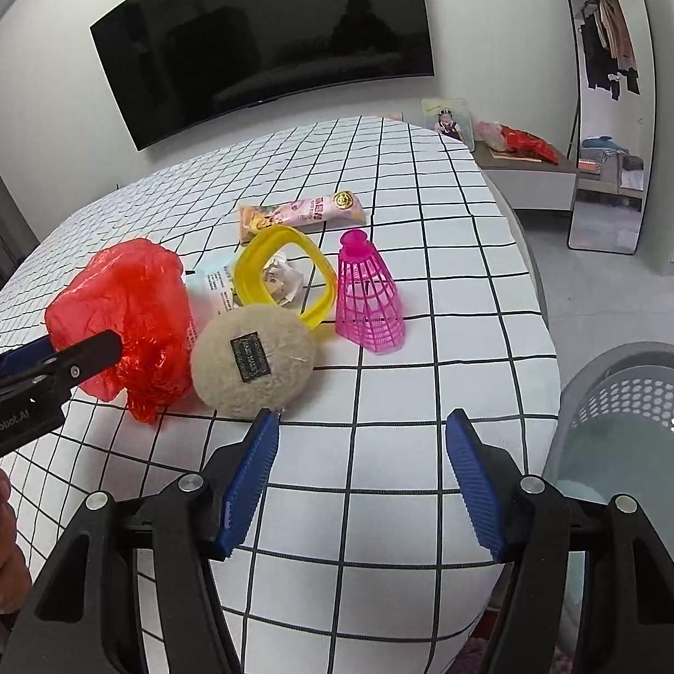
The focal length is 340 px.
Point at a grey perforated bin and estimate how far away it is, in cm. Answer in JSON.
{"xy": [611, 439], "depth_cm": 27.7}
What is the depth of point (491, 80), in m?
0.982
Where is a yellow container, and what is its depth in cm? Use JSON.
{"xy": [251, 290], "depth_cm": 22.9}
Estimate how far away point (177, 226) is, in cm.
39.6
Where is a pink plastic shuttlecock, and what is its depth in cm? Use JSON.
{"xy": [370, 319], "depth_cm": 19.9}
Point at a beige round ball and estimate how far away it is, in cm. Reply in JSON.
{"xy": [288, 342], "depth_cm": 18.0}
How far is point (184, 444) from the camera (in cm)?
19.1
